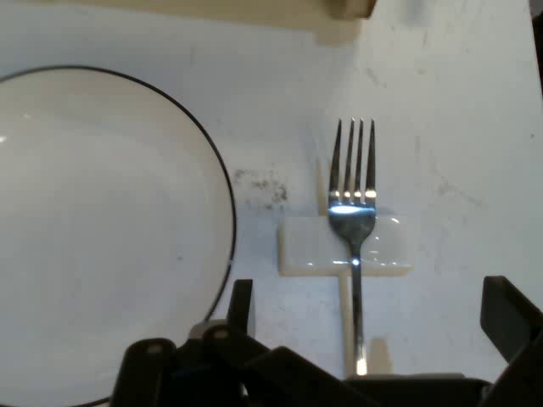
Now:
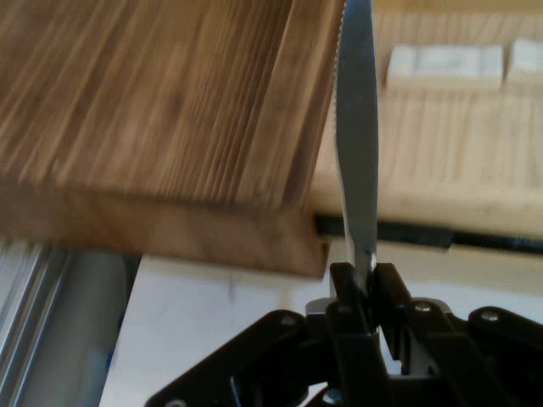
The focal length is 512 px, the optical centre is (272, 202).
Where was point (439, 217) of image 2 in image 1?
out of view
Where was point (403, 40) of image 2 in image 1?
out of view
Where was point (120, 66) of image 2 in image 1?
out of view
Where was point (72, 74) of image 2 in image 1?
out of view
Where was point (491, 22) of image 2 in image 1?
out of view
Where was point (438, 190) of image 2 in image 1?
out of view
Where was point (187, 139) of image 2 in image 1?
out of view
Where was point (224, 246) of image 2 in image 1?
out of view
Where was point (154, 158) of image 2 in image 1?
out of view
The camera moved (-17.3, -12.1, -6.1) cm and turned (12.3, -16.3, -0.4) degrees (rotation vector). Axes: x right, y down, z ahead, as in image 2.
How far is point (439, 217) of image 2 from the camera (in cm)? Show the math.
Match in image 1: out of view, so can't triangulate
Depth ~ 45.0 cm
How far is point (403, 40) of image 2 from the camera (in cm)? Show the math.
Match in image 1: out of view, so can't triangulate
Depth ~ 55.3 cm
